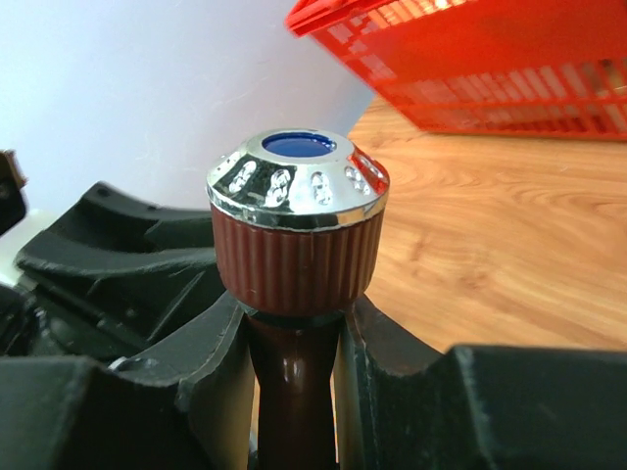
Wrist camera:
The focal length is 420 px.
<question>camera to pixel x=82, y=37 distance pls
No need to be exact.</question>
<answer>60 cm</answer>
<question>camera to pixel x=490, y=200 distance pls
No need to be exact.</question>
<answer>45 cm</answer>
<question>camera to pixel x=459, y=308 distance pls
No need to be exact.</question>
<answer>40 cm</answer>
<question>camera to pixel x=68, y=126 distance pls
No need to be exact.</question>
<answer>62 cm</answer>
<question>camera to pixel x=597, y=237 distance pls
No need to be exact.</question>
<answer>35 cm</answer>
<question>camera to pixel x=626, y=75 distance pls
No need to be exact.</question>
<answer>30 cm</answer>
